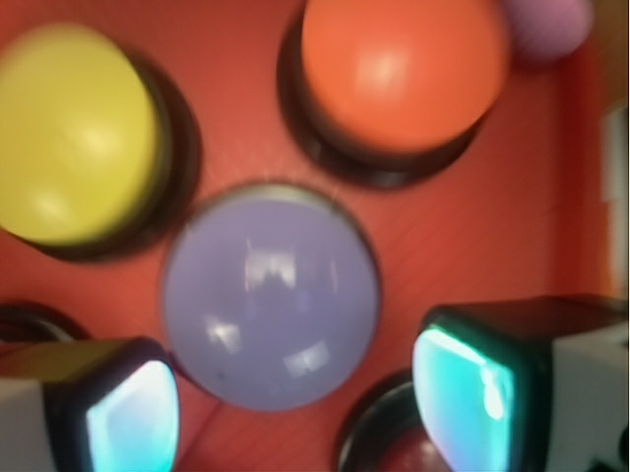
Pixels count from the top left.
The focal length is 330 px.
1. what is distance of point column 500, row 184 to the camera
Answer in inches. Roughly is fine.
6
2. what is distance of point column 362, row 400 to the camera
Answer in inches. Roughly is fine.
5
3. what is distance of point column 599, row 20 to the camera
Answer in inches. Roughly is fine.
5
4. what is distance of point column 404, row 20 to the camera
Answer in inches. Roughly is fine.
4
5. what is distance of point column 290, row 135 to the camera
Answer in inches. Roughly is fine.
5
